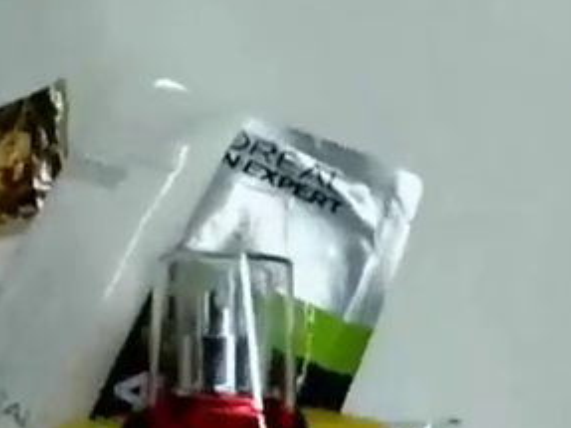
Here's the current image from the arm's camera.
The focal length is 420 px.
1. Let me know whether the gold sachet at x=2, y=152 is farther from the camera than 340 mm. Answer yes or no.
no
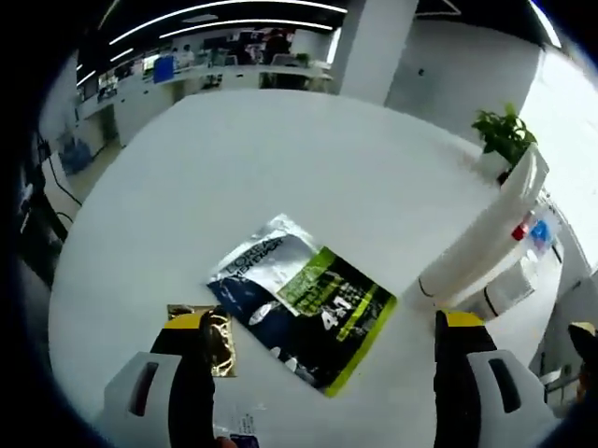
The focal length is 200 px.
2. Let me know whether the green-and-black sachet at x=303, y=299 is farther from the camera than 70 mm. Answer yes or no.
yes
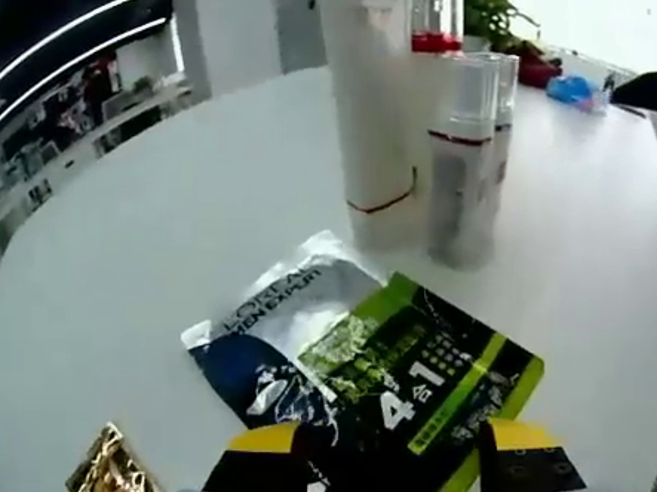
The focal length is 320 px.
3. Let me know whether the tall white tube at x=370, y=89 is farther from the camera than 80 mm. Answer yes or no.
yes
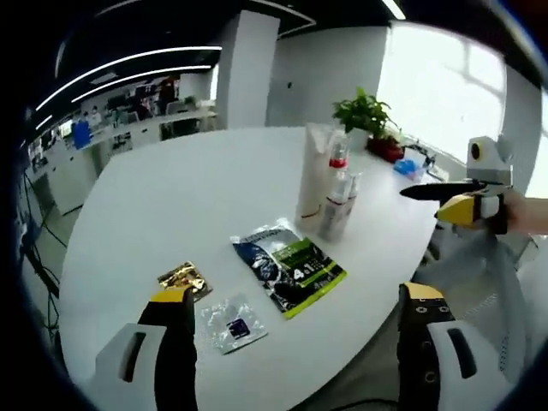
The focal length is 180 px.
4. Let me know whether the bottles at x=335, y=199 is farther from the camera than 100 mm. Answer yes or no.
yes
